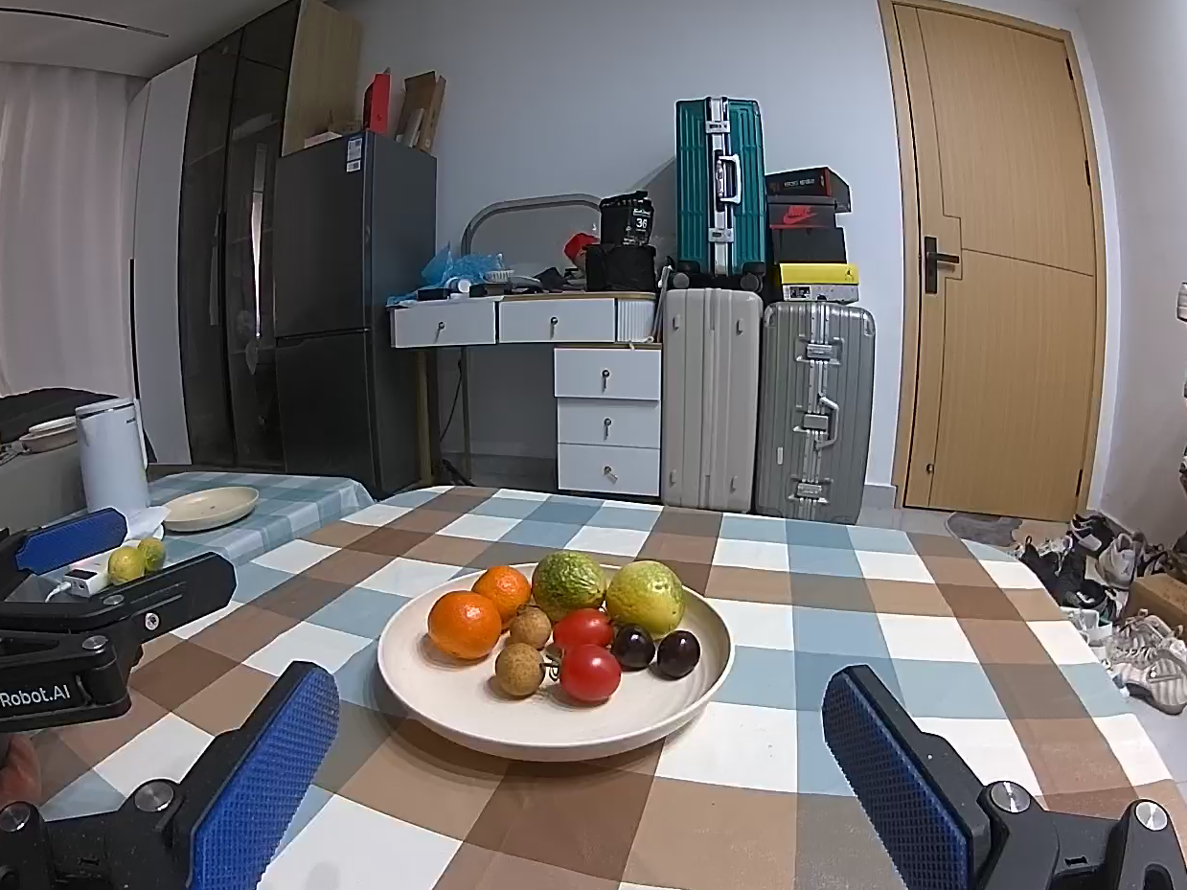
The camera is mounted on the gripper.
> I'd like to know the width of the red tomato seen at (588, 673).
around 3.0 centimeters
> Compute the norm of the vector from the brown fruit seen at (530, 626) to the cream plate seen at (449, 695).
around 6.2 centimeters
> Of the brown fruit seen at (530, 626) and the red tomato seen at (588, 673), which lies nearer to the camera?
the red tomato
